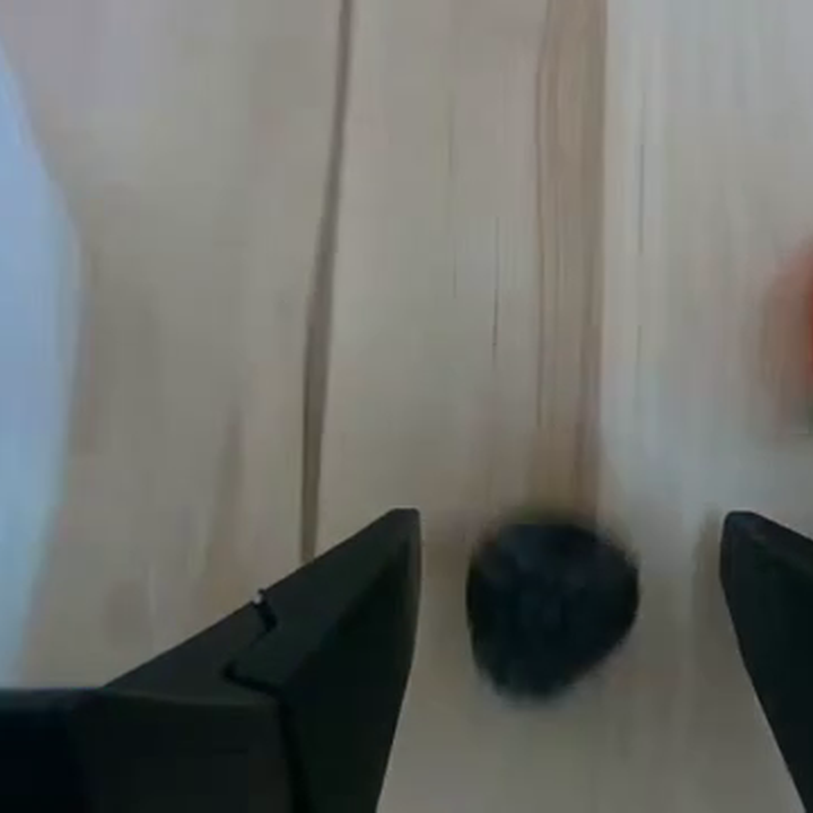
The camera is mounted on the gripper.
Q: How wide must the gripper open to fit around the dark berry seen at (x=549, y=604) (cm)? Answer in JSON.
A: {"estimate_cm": 2.2}
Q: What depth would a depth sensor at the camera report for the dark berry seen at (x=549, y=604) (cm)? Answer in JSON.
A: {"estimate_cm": 9.1}
